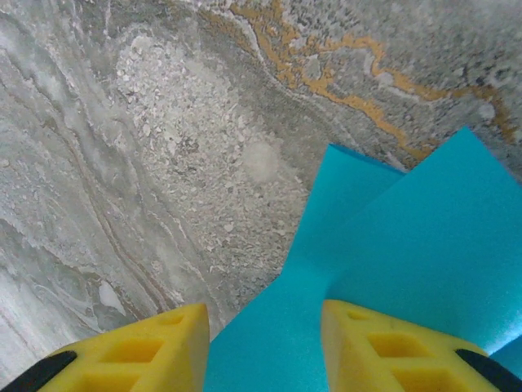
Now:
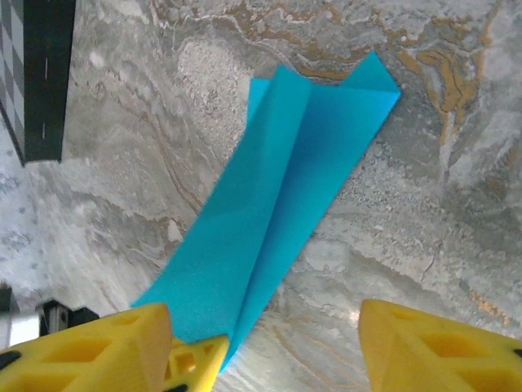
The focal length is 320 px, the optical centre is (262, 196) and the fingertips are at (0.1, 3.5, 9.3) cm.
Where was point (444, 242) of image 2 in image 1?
out of view
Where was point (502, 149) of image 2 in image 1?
out of view
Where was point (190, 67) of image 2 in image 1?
[143, 81]
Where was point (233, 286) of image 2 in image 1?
out of view
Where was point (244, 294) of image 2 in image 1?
out of view
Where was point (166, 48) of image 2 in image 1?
[92, 26]
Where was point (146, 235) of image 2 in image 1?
[63, 281]
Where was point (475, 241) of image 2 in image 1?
out of view
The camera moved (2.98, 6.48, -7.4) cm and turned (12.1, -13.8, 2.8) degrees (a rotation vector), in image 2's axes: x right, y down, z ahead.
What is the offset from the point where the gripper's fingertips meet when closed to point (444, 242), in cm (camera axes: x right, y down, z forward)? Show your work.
Match in image 1: out of view, so can't triangulate
Depth by eye ≈ 11.0 cm
Right of the camera = (x - centre x) · depth / focal length = (444 - 262) · 11.0 / 320 = 6.3 cm
Down from the camera = (y - centre y) · depth / focal length = (242 - 196) · 11.0 / 320 = 1.6 cm
From the fingertips = (right, down, depth) - fingertips = (6.3, 1.6, 11.0) - (0.1, 3.5, 9.3) = (6.2, -1.9, 1.7) cm
Would closing now pinch that exact spot? no
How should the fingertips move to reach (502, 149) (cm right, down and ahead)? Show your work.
Match in image 1: out of view, so can't triangulate
Depth by eye ≈ 9.4 cm
Right of the camera = (x - centre x) · depth / focal length = (502 - 262) · 9.4 / 320 = 7.0 cm
Down from the camera = (y - centre y) · depth / focal length = (149 - 196) · 9.4 / 320 = -1.4 cm
From the fingertips = (right, down, depth) - fingertips = (7.0, -1.4, 9.4) - (0.1, 3.5, 9.3) = (6.9, -4.9, 0.1) cm
Would closing now pinch that exact spot? no
